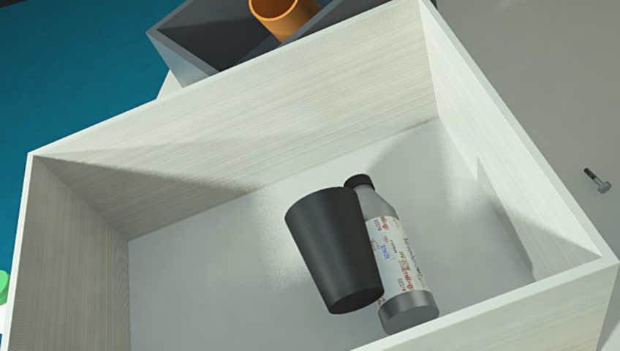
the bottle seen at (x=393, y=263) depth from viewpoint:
48 cm
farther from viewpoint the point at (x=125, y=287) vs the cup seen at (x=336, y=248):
the point at (x=125, y=287)
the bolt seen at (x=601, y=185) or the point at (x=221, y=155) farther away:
the point at (x=221, y=155)
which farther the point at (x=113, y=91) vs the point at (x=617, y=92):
the point at (x=113, y=91)
